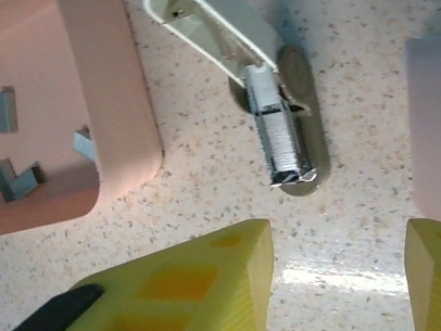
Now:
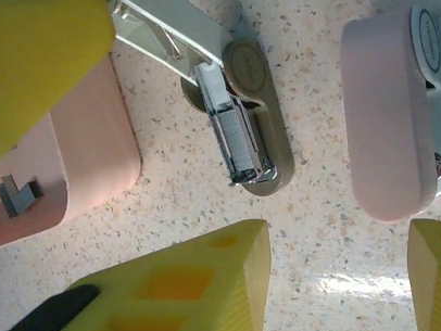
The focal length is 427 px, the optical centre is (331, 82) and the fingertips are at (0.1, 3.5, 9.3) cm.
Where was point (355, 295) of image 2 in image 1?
[382, 293]
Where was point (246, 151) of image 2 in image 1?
[289, 153]
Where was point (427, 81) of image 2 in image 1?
out of view
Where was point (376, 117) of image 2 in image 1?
out of view
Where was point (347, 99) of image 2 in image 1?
[413, 114]
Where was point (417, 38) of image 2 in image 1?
out of view
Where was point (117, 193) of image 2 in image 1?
[137, 185]
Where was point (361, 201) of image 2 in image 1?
[420, 208]
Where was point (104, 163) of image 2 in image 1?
[131, 156]
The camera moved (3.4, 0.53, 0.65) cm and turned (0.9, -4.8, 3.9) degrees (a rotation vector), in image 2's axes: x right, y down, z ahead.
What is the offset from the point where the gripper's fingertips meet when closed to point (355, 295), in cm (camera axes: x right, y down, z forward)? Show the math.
Match in image 1: (382, 293)
Lens distortion: small
Without the rotation = (382, 293) rotated by (-0.9, 4.8, -3.9) degrees = (434, 299)
Disparity in x = 434 - 355 = 79 px
Pixels from centre = 434 - 331 = 103 px
Depth = (focal length · move right - pixels from centre · move ahead) / disparity = (427 · 3.4 - 103 · 0.65) / 79 = (1451.8 - 66.95) / 79 = 1384.85 / 79 = 17.5 cm
Right of the camera = (x - centre x) · depth / focal length = (355 - 331) · 17.5 / 427 = 1.0 cm
Down from the camera = (y - centre y) · depth / focal length = (295 - 82) · 17.5 / 427 = 8.7 cm
From the fingertips = (right, down, depth) - fingertips = (1.0, 8.7, 17.5) - (0.1, 3.5, 9.3) = (0.9, 5.2, 8.2) cm
Between the fingers? no
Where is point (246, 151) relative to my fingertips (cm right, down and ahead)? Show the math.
Match in image 1: (289, 153)
Lens distortion: small
Without the rotation = (289, 153) rotated by (-0.9, 4.8, -3.9) degrees = (330, 161)
Disparity in x = 330 - 246 = 84 px
Pixels from centre = 330 - 331 = -1 px
Depth = (focal length · move right - pixels from centre · move ahead) / disparity = (427 · 3.4 - (-1) · 0.65) / 84 = (1451.8 - (-0.65)) / 84 = 1452.45 / 84 = 17.3 cm
Right of the camera = (x - centre x) · depth / focal length = (246 - 331) · 17.3 / 427 = -3.4 cm
Down from the camera = (y - centre y) · depth / focal length = (151 - 82) · 17.3 / 427 = 2.8 cm
From the fingertips = (right, down, depth) - fingertips = (-3.4, 2.8, 17.3) - (0.1, 3.5, 9.3) = (-3.5, -0.7, 8.0) cm
Between the fingers? no
